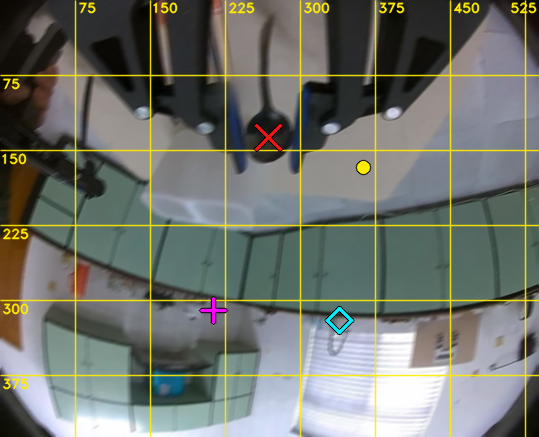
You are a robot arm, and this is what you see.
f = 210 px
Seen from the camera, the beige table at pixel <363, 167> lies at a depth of 0.30 meters.
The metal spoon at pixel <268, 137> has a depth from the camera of 0.11 meters.
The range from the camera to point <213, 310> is 2.31 meters.
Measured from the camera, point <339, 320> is 1.76 meters away.
